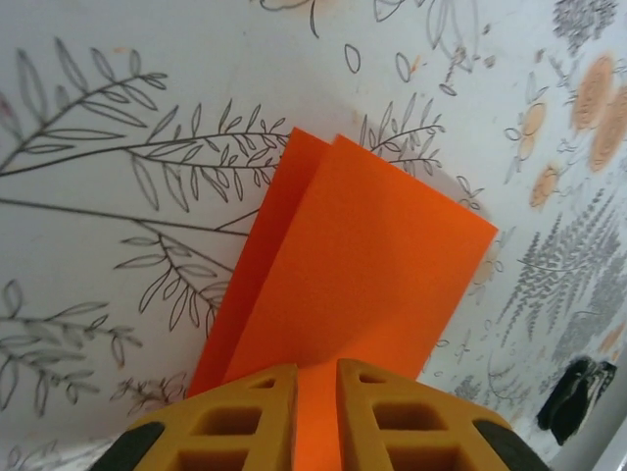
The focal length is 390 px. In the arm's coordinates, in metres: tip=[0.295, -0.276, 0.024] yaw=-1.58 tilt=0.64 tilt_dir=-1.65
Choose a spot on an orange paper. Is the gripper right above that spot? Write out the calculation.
Orange paper: at (368, 275)
Where the gripper would land: (304, 366)
Gap right in the image ≈ 0.021 m
Gap up in the image ≈ 0.019 m
Image right, in the arm's axes = (cos(yaw), sin(yaw)) = (cos(-1.58), sin(-1.58)) = (-0.009, -1.000)
Image up, in the arm's axes = (-sin(yaw), cos(yaw)) = (1.000, -0.009)
Move = gap right × image right + gap up × image up = 0.021 × (-0.009, -1.000) + 0.019 × (1.000, -0.009) = (0.019, -0.021) m
Goal = tip + move = (0.295, -0.276) + (0.019, -0.021) = (0.314, -0.297) m
Length of the move = √(0.019² + (-0.021)²) = 0.028 m
Lined up (within 0.02 m)? 0.028 ≥ 0.02, so no
